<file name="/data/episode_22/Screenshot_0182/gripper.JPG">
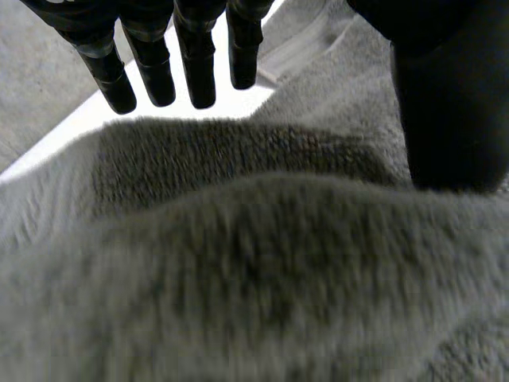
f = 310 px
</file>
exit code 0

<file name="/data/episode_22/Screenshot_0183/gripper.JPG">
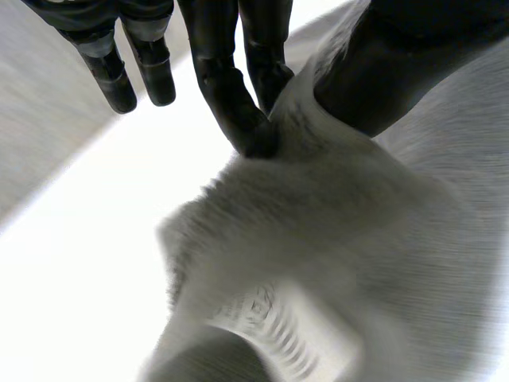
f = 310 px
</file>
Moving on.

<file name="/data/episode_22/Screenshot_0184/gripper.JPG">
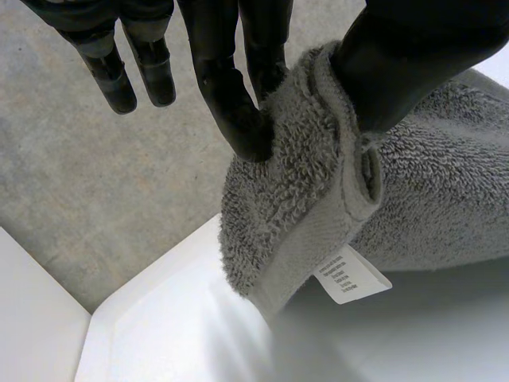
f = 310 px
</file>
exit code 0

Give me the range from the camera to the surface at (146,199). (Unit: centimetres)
68.9 centimeters
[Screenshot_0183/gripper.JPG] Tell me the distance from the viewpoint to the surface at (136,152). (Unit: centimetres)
48.0 centimeters
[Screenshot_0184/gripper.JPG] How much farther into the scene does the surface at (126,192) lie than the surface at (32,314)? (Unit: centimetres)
17.5 centimeters
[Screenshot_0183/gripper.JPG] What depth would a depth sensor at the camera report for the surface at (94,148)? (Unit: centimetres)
59.1 centimeters
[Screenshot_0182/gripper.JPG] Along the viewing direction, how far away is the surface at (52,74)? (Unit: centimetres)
54.4 centimeters
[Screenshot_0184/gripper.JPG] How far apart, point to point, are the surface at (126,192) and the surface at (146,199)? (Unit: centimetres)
4.6 centimeters
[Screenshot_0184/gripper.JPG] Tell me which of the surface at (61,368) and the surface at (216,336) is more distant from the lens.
The surface at (61,368)
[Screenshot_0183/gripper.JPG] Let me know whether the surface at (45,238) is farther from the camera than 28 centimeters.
Yes
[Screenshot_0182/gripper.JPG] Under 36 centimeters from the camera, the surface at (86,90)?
No
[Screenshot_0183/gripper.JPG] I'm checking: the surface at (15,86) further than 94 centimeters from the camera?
No
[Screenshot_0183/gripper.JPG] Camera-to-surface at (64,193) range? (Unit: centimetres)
50.6 centimeters
